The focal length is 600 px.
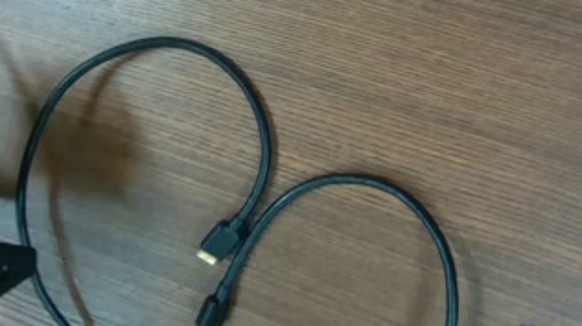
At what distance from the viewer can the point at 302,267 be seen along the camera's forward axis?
0.330 meters

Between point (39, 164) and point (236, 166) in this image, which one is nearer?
point (236, 166)

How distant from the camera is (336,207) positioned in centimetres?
31.9

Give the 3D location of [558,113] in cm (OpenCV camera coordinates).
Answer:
(12.4, -2.4, 28.9)

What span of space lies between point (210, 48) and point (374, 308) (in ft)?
0.536

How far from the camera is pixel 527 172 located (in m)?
0.298

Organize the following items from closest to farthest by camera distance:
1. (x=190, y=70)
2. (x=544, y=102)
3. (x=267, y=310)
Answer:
(x=544, y=102)
(x=190, y=70)
(x=267, y=310)

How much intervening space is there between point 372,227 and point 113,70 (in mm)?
165

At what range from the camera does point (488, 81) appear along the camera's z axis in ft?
0.956

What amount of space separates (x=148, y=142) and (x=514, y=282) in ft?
0.671

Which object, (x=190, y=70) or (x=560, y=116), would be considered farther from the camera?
(x=190, y=70)

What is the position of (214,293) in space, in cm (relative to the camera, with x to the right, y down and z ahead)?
(-4.4, 7.4, 34.0)

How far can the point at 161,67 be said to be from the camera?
1.048 feet

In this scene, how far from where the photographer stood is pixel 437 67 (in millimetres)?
294

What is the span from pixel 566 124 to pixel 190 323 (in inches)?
8.93

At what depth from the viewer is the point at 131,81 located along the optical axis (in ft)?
1.064

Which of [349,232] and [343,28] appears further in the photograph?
[349,232]

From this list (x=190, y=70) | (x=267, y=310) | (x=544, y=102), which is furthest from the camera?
(x=267, y=310)

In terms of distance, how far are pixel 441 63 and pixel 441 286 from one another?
0.374 ft

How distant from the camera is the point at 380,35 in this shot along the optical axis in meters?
0.295

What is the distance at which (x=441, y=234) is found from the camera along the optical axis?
1.017 ft

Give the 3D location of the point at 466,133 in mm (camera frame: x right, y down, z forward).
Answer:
(85, -15, 299)

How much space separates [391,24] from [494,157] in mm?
81
